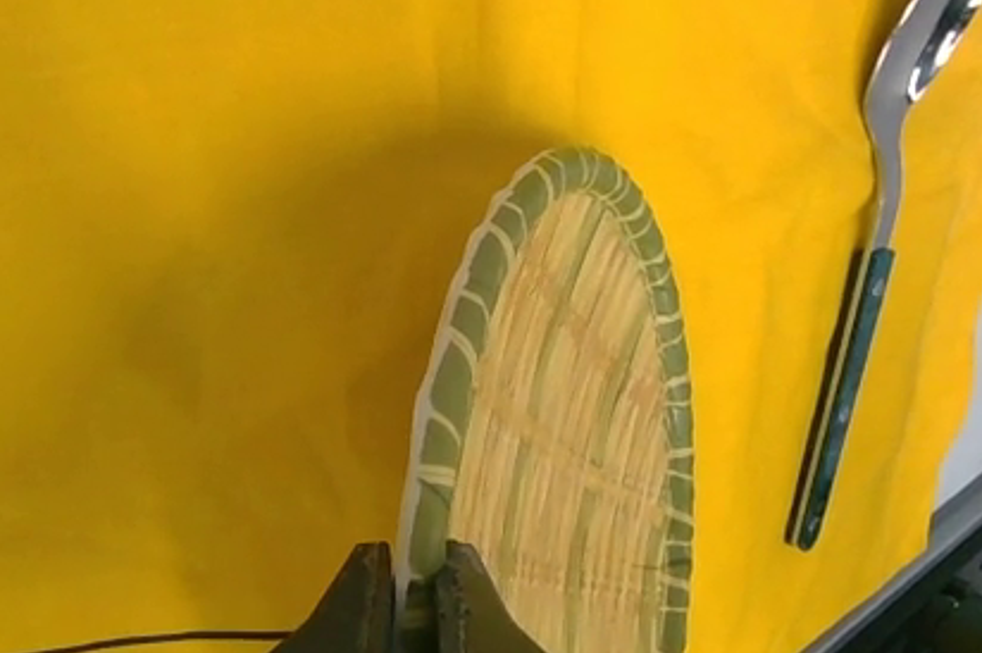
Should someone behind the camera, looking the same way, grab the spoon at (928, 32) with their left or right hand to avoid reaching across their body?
Right

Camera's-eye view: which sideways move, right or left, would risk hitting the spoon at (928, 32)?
Right

